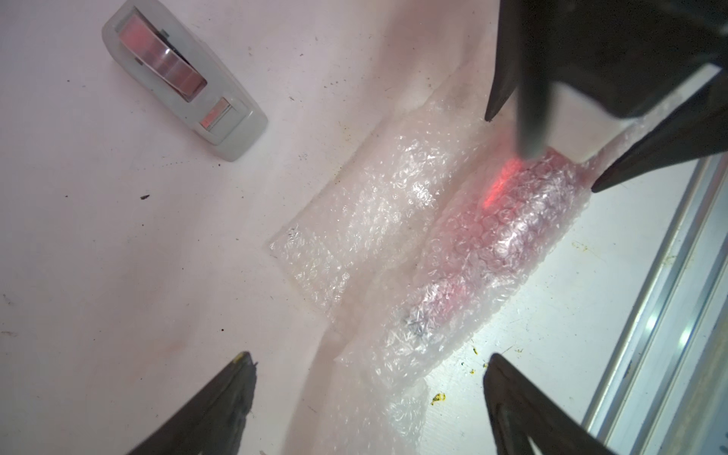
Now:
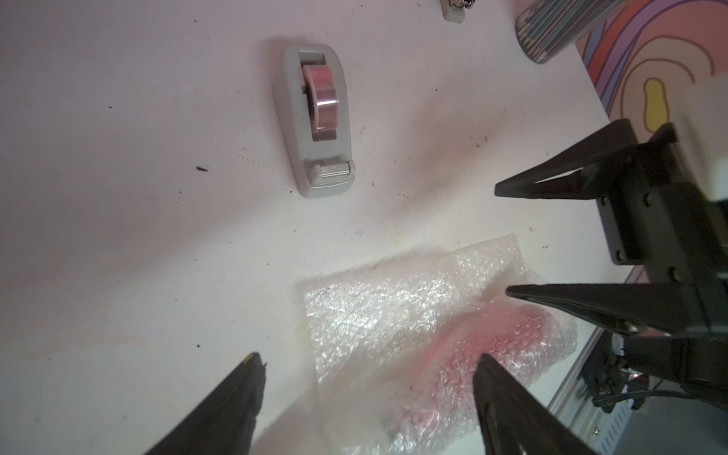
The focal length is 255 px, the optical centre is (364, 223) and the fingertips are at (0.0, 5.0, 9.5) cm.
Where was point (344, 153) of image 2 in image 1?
[222, 92]
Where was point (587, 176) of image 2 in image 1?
out of view
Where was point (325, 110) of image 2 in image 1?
[168, 66]
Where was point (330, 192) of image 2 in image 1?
[250, 139]
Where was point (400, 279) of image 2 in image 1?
[368, 174]
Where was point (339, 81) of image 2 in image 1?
[169, 22]
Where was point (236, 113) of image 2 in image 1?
[138, 132]
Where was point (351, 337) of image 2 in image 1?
[343, 258]
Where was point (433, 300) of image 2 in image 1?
[416, 173]
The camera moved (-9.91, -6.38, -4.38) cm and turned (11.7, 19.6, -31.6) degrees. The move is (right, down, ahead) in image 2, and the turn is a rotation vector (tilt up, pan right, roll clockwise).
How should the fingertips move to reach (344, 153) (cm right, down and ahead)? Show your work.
Match in image 1: (222, 92)
Lens distortion: small
Without the rotation = (222, 92) rotated by (-11.7, -19.6, 31.6) degrees = (206, 48)
Disparity in x = 206 − 344 = -138 px
Pixels from centre = 206 − 364 = -158 px
Depth = (focal length × move right − pixels from centre × move ahead) / disparity = (255 × (-9.91) − (-158) × (-4.38)) / (-138) = (-2527.05 − 692.04) / (-138) = -3219.09 / (-138) = 23.3 cm
Right of the camera ≈ -1.9 cm
Down from the camera ≈ -6.0 cm
From the fingertips = (right, down, depth) − fingertips = (-1.9, -6.0, 23.3) − (0.0, 5.0, 9.5) = (-1.9, -11.0, 13.8) cm
Between the fingers? no
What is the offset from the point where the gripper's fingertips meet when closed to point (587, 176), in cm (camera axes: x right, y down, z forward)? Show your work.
Match in image 1: out of view, so can't triangulate
Estimated depth ≈ 18.7 cm
Right of the camera ≈ 16.4 cm
Down from the camera ≈ -3.3 cm
From the fingertips = (right, down, depth) − fingertips = (16.4, -3.3, 18.7) − (0.0, 5.0, 9.5) = (16.4, -8.3, 9.2) cm
Between the fingers? no
